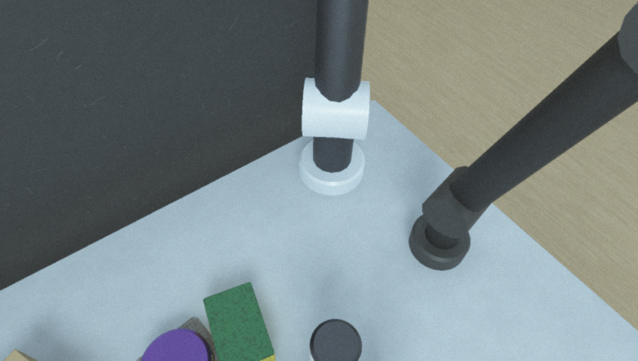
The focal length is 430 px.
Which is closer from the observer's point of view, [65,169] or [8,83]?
[8,83]

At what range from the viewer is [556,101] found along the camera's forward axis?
359 millimetres

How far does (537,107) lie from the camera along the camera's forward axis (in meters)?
0.39

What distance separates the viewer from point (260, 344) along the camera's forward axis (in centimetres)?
51.7

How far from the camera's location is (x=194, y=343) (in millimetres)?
519

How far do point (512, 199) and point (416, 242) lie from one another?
1.15 m

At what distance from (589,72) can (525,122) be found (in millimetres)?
76

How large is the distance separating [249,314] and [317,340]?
0.461 ft

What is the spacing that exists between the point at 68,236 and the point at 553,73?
213.2cm

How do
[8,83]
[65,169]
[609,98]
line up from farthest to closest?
[65,169] → [8,83] → [609,98]

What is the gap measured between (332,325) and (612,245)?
1.47 metres

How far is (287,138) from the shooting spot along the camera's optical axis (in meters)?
0.91

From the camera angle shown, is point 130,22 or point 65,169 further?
point 65,169

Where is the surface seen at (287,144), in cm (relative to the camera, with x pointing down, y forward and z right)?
(-6.4, 76.1, -5.6)

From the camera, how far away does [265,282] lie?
60.5 centimetres

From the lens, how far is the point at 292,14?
691 mm

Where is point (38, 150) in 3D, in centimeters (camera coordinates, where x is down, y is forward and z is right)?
(-4.2, 58.5, -38.4)

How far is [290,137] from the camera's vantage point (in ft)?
2.99

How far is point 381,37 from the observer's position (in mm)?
2193

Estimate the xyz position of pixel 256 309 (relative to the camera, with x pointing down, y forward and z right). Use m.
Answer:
(0.164, 0.543, -0.080)

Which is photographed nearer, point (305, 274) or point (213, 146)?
point (305, 274)

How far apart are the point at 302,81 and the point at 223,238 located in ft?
1.13

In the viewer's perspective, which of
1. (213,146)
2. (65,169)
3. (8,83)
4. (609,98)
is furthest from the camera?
(213,146)
